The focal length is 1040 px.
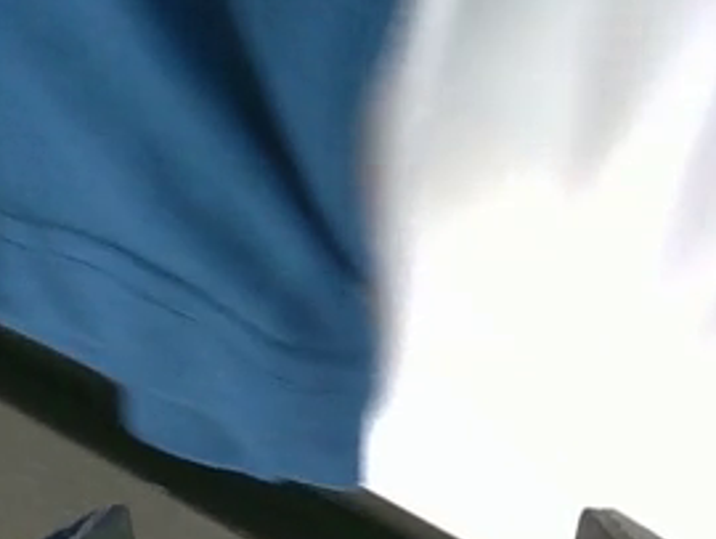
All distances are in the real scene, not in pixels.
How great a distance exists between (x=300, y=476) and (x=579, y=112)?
0.349 ft

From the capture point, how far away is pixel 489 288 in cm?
19.0

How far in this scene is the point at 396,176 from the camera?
0.612 ft

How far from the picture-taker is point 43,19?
190mm

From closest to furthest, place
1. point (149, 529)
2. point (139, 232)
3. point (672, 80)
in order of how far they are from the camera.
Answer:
point (672, 80) → point (139, 232) → point (149, 529)

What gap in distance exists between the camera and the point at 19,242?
8.94 inches

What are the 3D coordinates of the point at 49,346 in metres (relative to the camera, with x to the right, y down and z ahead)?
(-0.072, 0.018, 0.236)

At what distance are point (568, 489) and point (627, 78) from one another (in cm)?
8.8

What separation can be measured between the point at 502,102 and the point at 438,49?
13 mm

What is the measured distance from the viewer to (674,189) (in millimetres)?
165

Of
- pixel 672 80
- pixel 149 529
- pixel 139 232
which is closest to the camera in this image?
pixel 672 80

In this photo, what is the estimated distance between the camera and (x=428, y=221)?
0.620ft

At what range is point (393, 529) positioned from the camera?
23.7 centimetres

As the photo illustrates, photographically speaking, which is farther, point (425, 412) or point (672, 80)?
point (425, 412)

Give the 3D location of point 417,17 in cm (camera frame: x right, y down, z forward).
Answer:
(0.9, -4.0, 16.9)

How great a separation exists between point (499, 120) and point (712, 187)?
36 mm

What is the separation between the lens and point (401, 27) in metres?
0.171

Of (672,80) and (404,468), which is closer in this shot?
(672,80)

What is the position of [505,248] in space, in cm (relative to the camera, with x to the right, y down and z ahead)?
(2.6, -0.3, 18.5)

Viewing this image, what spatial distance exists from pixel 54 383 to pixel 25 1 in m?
0.111

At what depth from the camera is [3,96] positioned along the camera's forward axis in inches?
7.94

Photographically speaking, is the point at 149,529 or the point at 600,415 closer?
the point at 600,415

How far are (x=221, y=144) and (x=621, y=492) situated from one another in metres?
0.103
